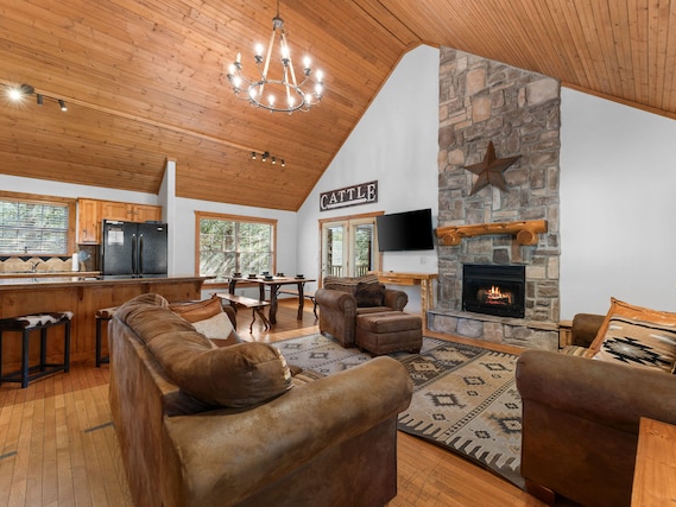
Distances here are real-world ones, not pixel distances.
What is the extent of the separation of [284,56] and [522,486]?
12.1 ft

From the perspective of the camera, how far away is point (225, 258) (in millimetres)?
7689

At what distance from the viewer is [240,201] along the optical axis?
7576 mm

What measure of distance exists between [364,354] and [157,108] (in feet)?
15.7

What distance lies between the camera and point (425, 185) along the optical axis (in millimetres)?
5610

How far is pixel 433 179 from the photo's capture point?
550 cm

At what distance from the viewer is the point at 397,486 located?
1.61m

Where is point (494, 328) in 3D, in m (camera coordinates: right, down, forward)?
(2.13, 1.01, 4.27)

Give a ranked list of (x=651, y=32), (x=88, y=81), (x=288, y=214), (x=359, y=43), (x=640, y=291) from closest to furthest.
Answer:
(x=651, y=32), (x=640, y=291), (x=88, y=81), (x=359, y=43), (x=288, y=214)

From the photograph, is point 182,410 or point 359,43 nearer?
point 182,410

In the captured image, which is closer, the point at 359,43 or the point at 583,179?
the point at 583,179

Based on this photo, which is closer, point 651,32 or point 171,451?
point 171,451

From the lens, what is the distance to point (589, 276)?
3869 millimetres

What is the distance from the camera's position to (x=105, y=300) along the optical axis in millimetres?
3747

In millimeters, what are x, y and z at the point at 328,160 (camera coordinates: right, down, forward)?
(-206, -2153, 7457)

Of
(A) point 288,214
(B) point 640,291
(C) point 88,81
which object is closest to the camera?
(B) point 640,291

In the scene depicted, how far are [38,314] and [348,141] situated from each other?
230 inches

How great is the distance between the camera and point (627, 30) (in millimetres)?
2257

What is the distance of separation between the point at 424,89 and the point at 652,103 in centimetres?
326

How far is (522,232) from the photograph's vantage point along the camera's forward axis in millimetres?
4266

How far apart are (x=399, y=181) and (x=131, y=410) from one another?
5.45 m

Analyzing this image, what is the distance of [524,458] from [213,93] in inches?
228

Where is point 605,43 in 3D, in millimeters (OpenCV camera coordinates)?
(2203, -1731, 2560)
